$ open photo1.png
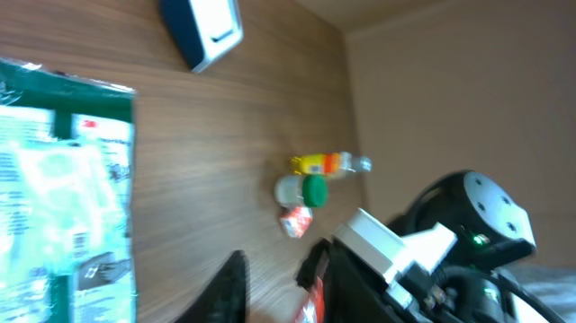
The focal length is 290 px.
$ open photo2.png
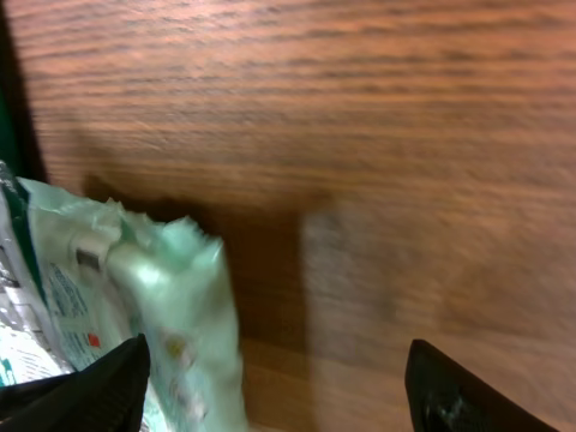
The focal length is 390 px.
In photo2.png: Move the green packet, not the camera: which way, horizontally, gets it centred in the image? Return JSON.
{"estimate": "right"}
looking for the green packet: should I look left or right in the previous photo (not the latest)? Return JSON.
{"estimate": "left"}
